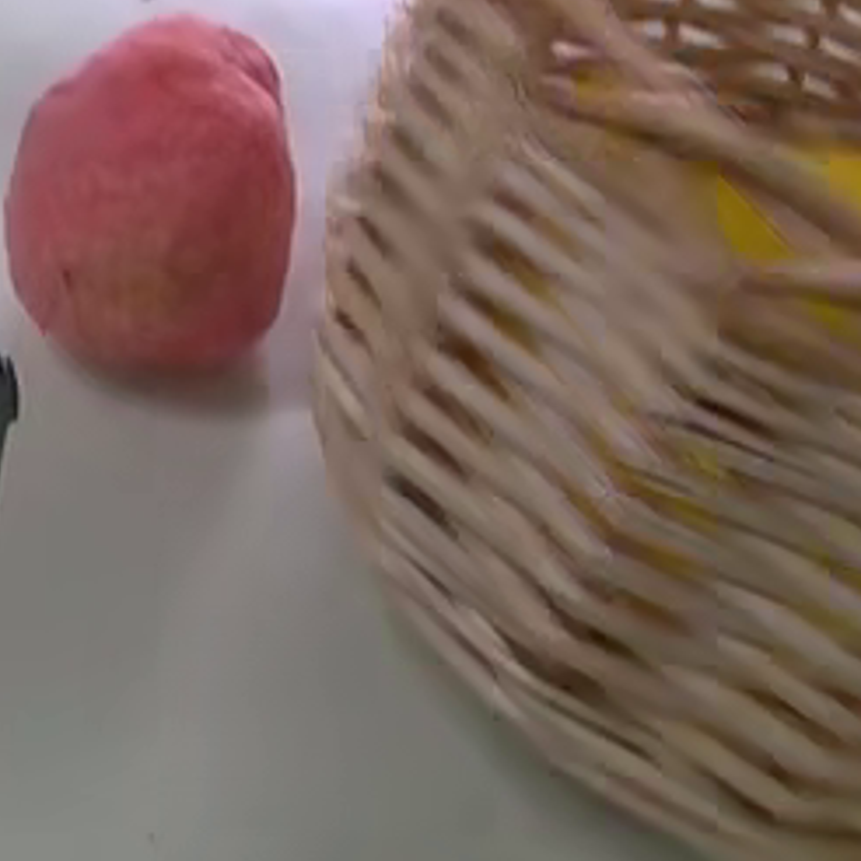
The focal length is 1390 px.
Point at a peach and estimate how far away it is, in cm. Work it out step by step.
Location: (152, 187)
Edges: (148, 22), (148, 372)
Size in pixels = 372 - 22 = 350 px
Physical size ≈ 6.4 cm
Depth = focal length × physical size / size in pixels = 1390 × 6.4 / 350 = 25.4 cm
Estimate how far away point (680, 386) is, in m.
0.165
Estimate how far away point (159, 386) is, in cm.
26.3
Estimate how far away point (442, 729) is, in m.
0.216
